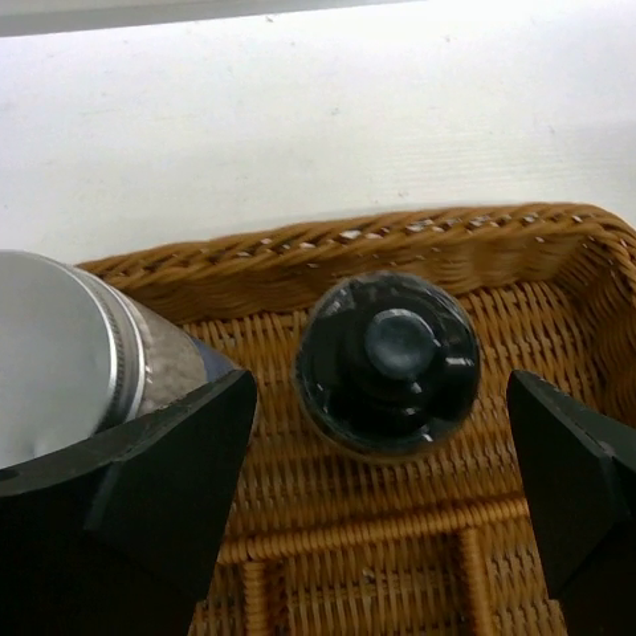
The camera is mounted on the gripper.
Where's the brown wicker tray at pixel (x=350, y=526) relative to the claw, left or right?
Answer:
Should be left.
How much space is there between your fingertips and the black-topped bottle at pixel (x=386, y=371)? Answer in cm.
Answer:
That's about 1.4 cm.
